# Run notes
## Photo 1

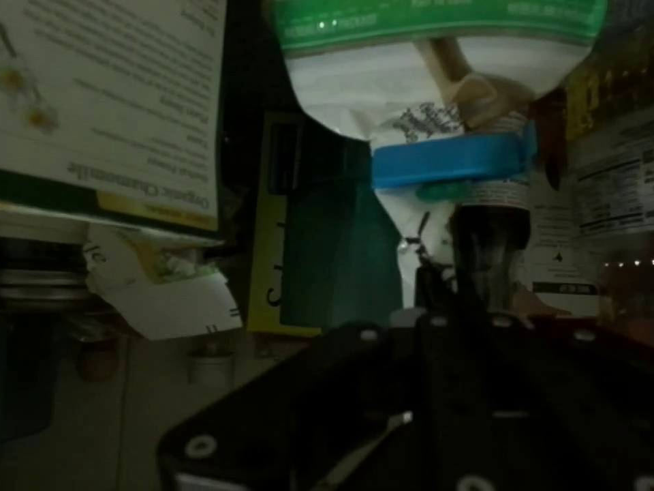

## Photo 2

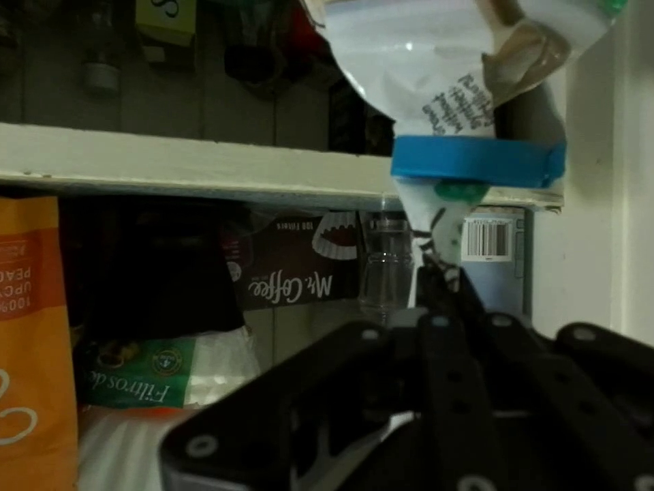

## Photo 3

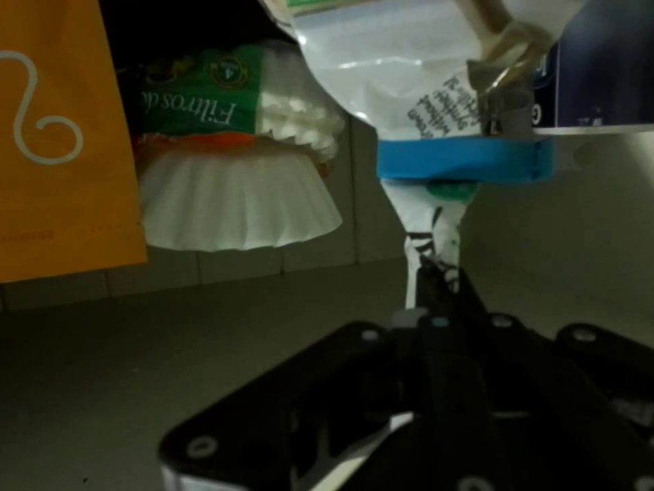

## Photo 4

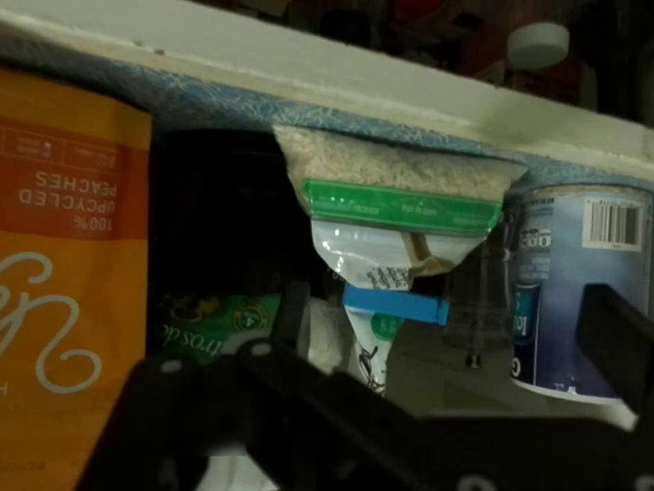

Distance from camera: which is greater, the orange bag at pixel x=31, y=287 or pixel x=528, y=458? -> orange bag at pixel x=31, y=287
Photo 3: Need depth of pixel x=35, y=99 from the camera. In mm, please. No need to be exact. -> 213
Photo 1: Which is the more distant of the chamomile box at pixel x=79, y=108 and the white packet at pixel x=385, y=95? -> white packet
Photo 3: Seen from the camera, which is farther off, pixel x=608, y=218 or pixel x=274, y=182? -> pixel x=608, y=218
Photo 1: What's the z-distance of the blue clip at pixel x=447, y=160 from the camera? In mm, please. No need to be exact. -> 161
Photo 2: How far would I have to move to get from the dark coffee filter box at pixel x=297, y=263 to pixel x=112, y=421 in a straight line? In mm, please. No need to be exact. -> 193
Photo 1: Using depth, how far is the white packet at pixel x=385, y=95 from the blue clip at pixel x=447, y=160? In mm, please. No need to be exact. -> 30
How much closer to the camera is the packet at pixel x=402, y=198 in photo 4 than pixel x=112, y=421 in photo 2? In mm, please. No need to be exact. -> 50
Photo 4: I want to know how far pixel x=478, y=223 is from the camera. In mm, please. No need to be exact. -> 265
